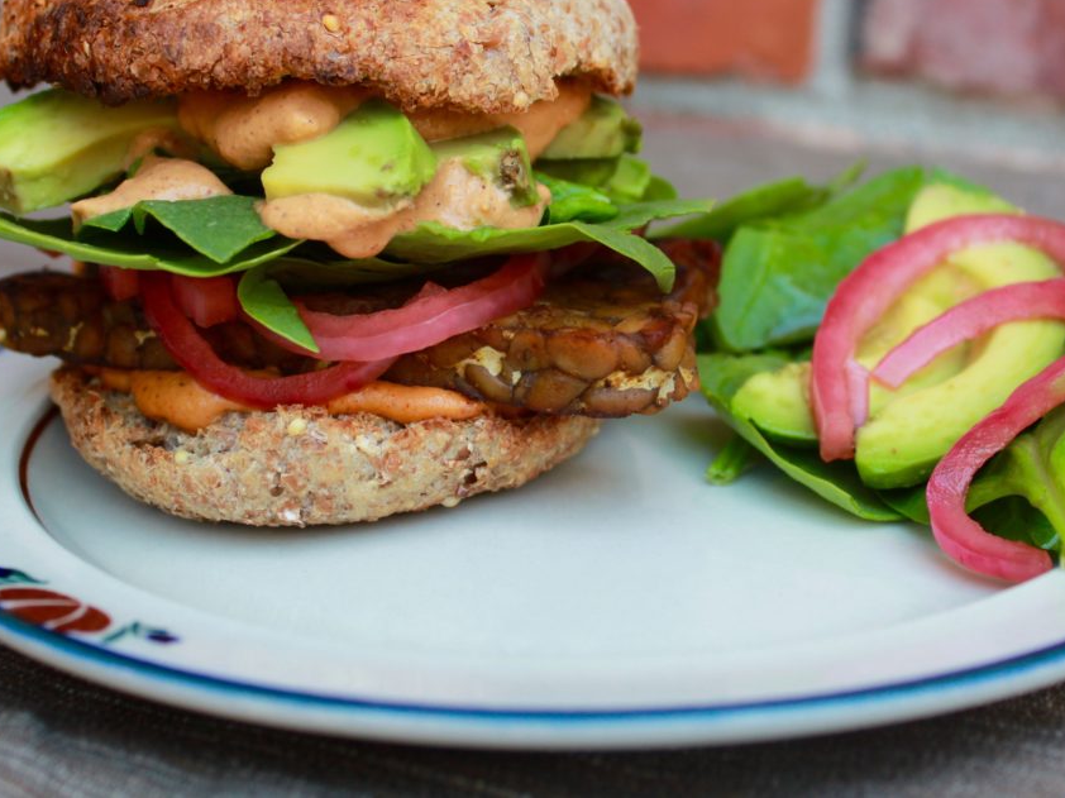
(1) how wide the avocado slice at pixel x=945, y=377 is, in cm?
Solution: About 2.2 centimetres
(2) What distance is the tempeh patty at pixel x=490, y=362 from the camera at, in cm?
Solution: About 32.6 centimetres
